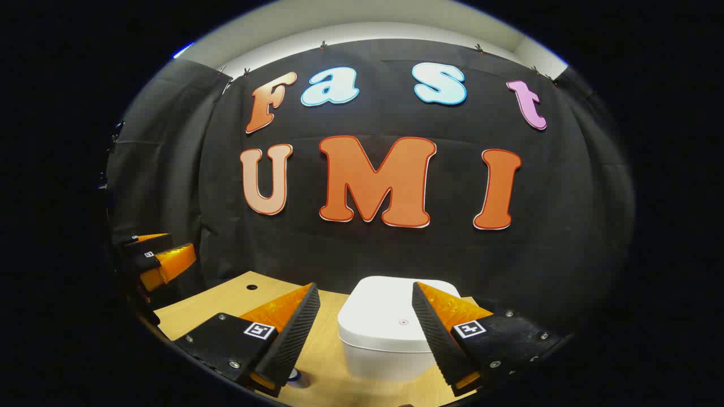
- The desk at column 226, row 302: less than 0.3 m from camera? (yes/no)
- No
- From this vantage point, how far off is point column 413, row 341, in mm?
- 195 mm
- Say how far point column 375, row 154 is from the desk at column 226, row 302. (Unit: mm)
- 829 mm
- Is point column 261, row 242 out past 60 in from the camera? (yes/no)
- No
